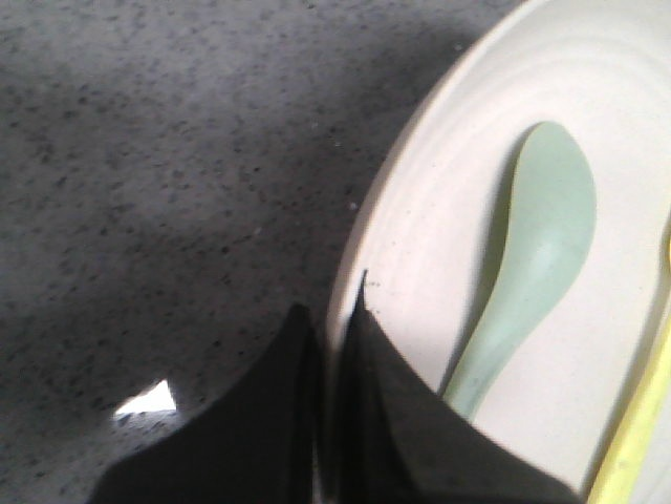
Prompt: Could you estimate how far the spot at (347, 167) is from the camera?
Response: 8.7 in

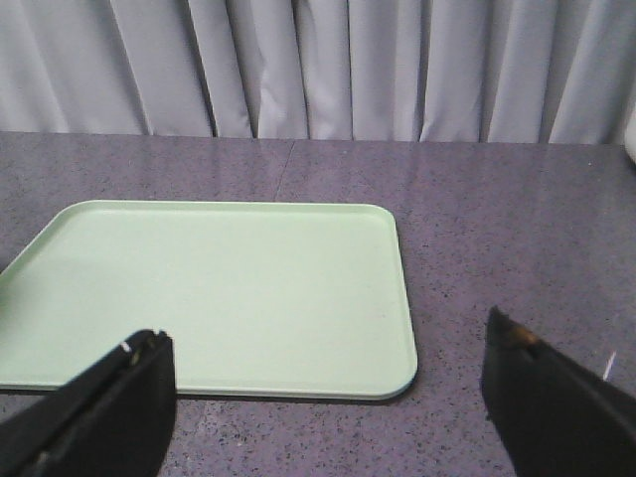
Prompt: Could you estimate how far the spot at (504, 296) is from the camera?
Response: 17.7 in

